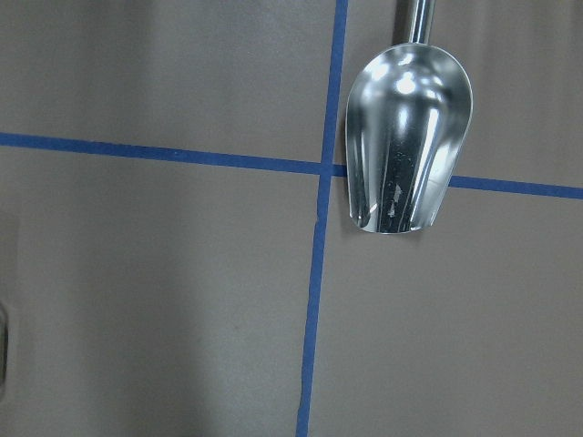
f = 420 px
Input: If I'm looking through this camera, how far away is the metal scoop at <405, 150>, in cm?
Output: Roughly 32.2 cm.
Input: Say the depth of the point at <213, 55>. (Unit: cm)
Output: Roughly 33.7 cm.
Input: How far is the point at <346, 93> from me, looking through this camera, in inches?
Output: Roughly 13.8 in.
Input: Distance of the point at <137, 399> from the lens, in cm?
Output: Roughly 34.6 cm.
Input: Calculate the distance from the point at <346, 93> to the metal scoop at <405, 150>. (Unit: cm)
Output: Roughly 7.3 cm.
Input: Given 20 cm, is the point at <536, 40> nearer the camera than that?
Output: No.
